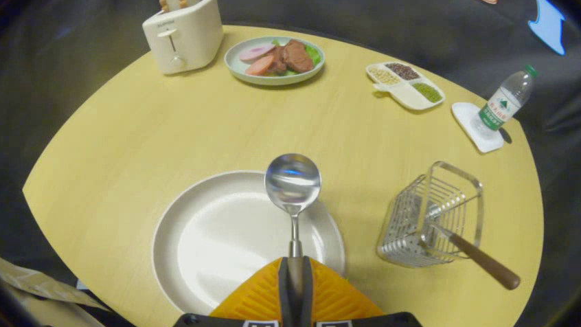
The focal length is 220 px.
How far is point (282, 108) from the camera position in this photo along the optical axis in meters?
0.362

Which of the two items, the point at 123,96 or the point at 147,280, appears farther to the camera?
the point at 123,96

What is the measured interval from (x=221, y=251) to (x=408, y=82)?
484 millimetres

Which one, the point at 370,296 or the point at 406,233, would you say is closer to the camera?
the point at 406,233

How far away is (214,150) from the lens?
12.41 inches

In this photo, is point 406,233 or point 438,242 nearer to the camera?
point 406,233

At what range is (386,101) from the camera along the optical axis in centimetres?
38.3

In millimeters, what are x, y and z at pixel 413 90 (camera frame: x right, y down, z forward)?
(249, -175, 388)

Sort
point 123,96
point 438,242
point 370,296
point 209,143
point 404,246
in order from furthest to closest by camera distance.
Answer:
1. point 123,96
2. point 209,143
3. point 438,242
4. point 370,296
5. point 404,246

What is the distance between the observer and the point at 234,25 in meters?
0.624

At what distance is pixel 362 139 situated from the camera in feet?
1.078

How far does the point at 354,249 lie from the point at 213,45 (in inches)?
20.41

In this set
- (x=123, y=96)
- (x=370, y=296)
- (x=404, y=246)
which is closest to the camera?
(x=404, y=246)

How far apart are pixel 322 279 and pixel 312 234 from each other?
0.135 metres

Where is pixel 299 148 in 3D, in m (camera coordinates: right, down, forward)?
(0.013, -0.024, 0.317)

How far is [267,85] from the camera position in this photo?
1.307 feet

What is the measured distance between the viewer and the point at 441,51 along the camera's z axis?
1.404ft

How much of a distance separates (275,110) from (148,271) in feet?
1.091

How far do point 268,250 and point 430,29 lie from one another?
2.152 feet

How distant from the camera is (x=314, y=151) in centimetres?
31.5

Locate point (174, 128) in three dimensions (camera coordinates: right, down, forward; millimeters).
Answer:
(-195, -68, 339)

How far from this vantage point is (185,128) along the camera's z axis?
338mm

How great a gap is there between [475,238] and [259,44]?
0.575 metres
